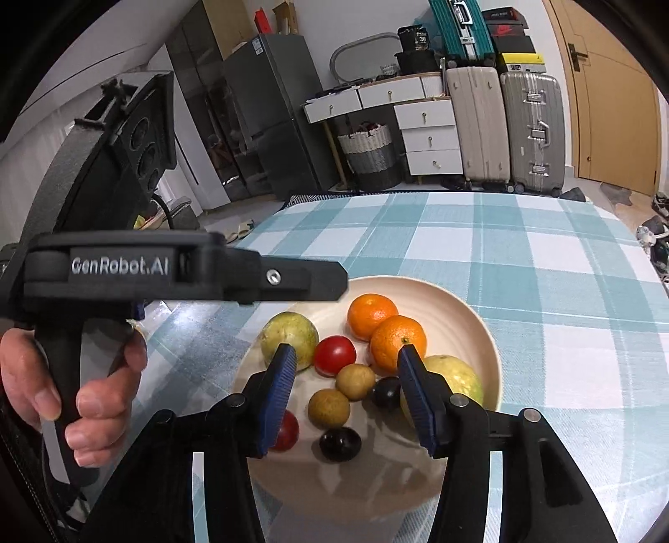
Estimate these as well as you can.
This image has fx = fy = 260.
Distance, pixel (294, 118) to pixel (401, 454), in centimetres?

approximately 202cm

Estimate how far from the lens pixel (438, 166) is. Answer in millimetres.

approximately 1453mm

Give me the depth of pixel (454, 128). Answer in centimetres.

approximately 121cm

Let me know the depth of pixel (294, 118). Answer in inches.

approximately 62in

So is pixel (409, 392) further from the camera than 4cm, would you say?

yes

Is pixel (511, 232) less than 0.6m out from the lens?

yes

